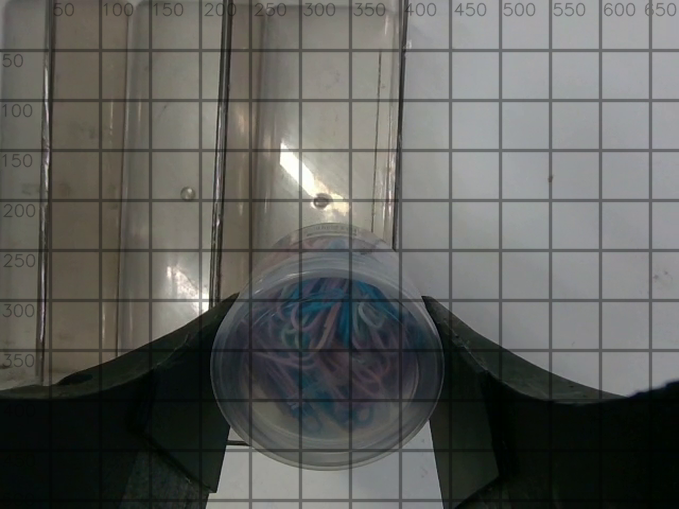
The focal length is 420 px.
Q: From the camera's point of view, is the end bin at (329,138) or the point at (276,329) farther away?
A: end bin at (329,138)
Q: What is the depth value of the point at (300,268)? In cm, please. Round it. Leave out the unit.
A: 11
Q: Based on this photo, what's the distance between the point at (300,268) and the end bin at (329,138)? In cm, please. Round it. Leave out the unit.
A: 14
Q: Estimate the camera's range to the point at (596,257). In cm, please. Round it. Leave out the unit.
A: 23
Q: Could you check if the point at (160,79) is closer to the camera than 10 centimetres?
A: no
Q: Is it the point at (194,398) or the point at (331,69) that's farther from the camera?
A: point at (331,69)
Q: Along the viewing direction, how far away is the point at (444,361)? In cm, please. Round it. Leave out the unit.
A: 11
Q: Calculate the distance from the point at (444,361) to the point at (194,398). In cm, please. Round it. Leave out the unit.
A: 6
